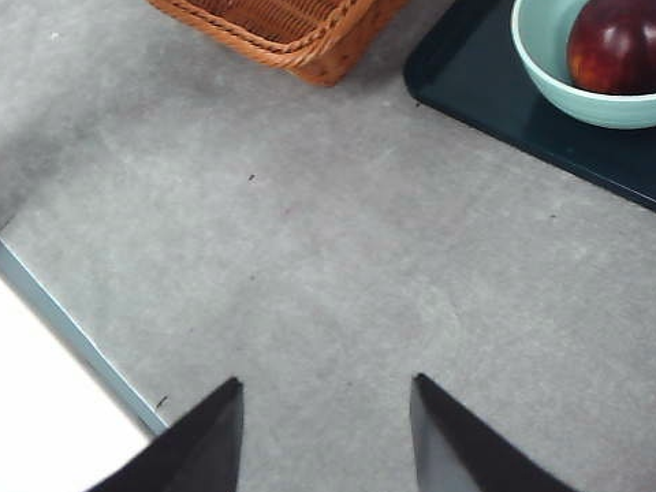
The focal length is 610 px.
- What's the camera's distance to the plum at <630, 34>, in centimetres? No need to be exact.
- 30 centimetres.
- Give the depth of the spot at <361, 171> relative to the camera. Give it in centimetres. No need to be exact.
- 39 centimetres.
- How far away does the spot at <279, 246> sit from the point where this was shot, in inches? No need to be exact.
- 15 inches.
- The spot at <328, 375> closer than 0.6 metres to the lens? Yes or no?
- Yes.
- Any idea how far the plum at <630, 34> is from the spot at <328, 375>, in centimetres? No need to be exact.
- 23 centimetres.
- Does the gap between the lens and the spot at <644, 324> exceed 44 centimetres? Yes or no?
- No.
